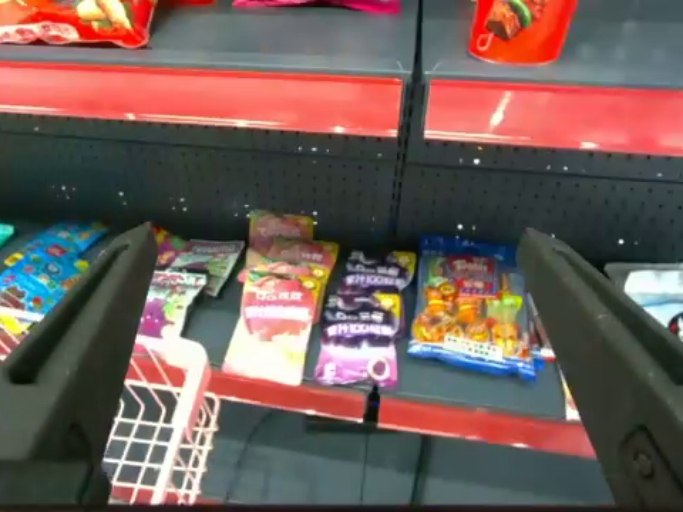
Question: Relative to the camera, is point (x=528, y=88) farther off than point (x=356, y=238)?
Answer: no

Question: Which is further off, point (x=320, y=320) or point (x=107, y=104)?
Answer: point (x=320, y=320)

Question: Verify: point (x=471, y=135) has smaller depth from the camera than point (x=262, y=414).
Answer: yes

Question: Would you say point (x=414, y=93) sits under 20 inches away from the camera?
Answer: yes

Question: Any idea how far point (x=528, y=88) is from point (x=356, y=238)?
Answer: 19.9 inches

